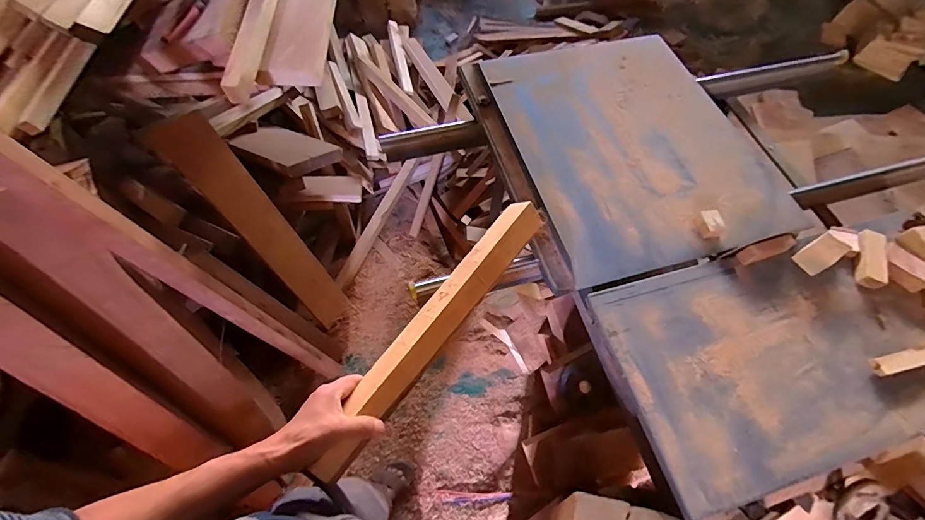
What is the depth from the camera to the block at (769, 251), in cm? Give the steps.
Opposite edges: (736, 259), (796, 240)
True size parallel to the image plane ≈ 12.8 cm
Size in pixels = √((796 − 736)² + (259 − 240)²) = 63 px
Focal length ≈ 400 px
Depth = focal length × true size / size in pixels = 400 × 12.8 / 63 = 81.3 cm
